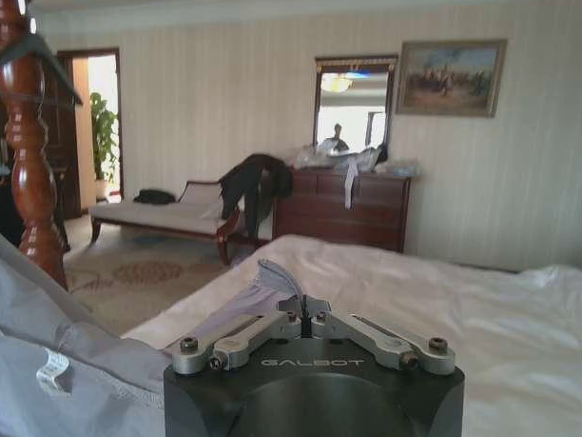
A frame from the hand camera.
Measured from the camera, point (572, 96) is 2.970 metres away.
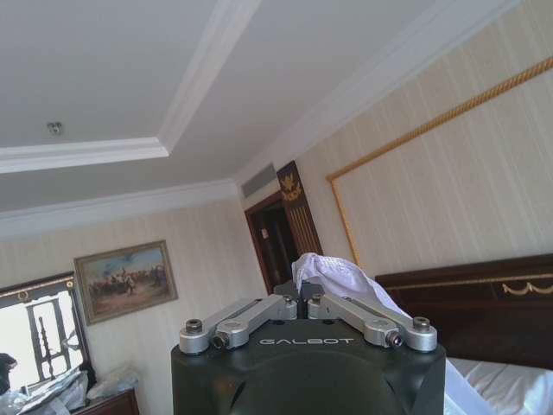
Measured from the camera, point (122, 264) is 3.208 metres away.
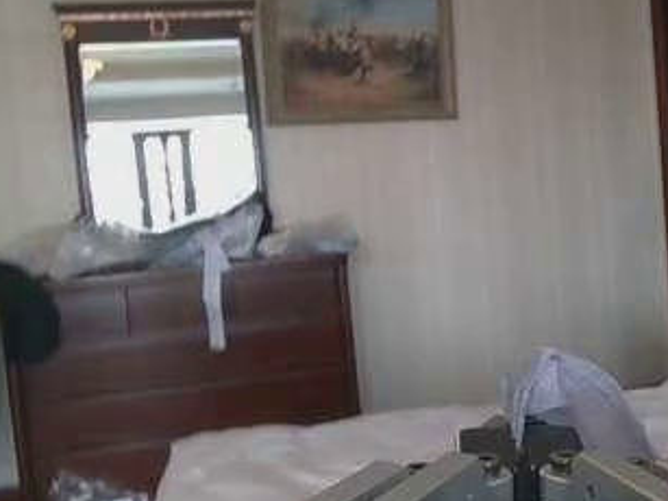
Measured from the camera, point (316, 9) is 3.602 metres away.
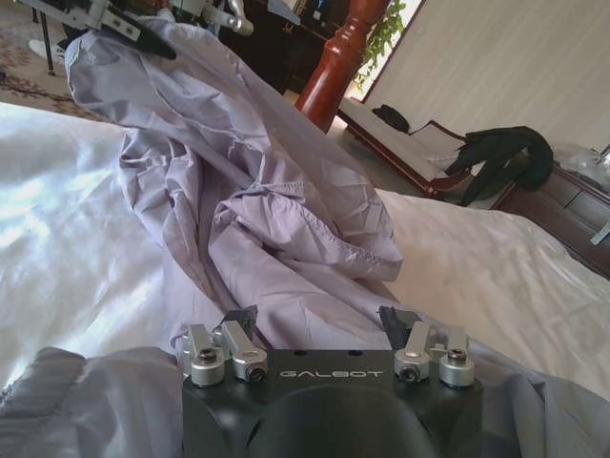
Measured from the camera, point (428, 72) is 3.975 metres away.
